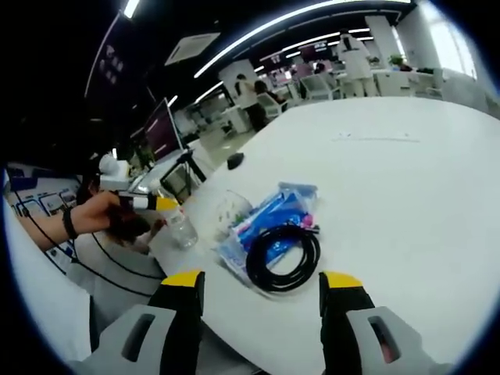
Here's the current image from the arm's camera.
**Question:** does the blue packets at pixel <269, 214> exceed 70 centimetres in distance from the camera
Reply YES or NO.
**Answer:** NO

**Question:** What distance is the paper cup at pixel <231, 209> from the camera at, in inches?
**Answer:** 12.7

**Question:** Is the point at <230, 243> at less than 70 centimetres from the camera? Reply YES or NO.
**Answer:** YES

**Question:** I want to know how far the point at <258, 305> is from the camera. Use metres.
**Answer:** 0.204

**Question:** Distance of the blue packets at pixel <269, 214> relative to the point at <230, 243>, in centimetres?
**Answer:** 9.3

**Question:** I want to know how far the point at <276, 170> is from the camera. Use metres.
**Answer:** 0.476

